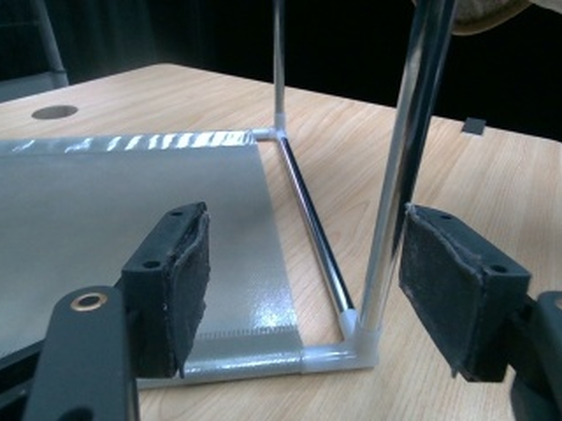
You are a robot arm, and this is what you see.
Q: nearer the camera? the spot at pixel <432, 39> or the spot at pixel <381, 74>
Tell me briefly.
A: The spot at pixel <432, 39>, by the look of it.
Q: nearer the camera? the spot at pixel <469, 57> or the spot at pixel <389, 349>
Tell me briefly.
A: The spot at pixel <389, 349>, by the look of it.
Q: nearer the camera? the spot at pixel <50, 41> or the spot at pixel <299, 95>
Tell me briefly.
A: The spot at pixel <299, 95>, by the look of it.
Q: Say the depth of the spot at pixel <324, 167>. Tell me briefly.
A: The spot at pixel <324, 167> sits about 342 mm away.
